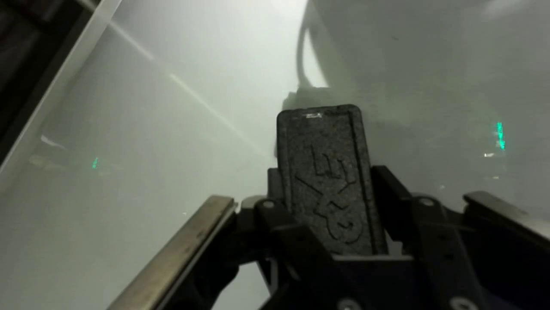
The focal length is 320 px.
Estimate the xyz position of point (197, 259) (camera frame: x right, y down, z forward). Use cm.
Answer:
(-2.2, 3.0, 9.2)

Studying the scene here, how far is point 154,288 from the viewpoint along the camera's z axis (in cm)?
8.2

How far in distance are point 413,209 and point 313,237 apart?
48 millimetres

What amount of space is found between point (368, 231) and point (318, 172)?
0.119 ft

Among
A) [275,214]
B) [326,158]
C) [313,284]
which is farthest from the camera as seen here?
[326,158]

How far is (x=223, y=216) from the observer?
0.369ft

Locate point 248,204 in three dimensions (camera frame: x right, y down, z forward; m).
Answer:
(-0.011, 0.020, 0.130)

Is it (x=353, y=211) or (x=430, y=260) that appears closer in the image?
(x=430, y=260)

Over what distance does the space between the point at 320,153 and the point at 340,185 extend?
20 millimetres

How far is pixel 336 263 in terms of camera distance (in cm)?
8.5

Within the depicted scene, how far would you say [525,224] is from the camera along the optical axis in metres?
0.107

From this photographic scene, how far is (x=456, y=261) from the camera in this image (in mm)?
86

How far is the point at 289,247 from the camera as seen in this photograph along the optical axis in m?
0.091

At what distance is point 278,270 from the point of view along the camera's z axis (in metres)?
0.102

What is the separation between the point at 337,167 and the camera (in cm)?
15.9

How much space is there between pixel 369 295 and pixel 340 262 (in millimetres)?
13

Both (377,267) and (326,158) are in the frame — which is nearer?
(377,267)

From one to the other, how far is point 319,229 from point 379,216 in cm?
3.0

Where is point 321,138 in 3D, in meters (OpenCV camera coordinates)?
(0.025, -0.009, 0.167)

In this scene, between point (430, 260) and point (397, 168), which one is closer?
point (430, 260)

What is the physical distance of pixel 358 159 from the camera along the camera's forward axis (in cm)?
16.1

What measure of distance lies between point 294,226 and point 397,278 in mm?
33

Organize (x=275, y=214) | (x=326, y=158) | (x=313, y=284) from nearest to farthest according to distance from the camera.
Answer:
(x=313, y=284) < (x=275, y=214) < (x=326, y=158)
